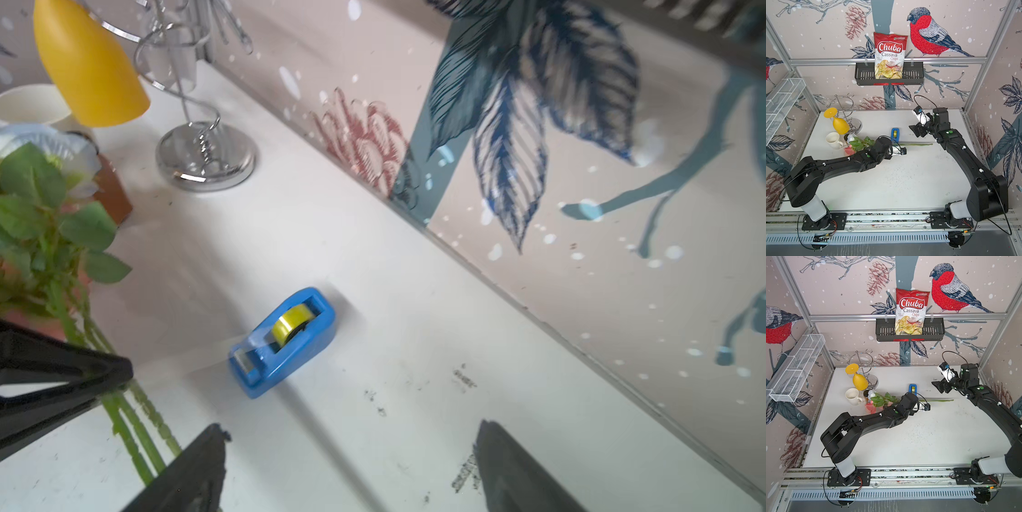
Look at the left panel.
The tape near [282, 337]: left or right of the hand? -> left
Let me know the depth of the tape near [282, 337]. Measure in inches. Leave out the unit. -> 12.4
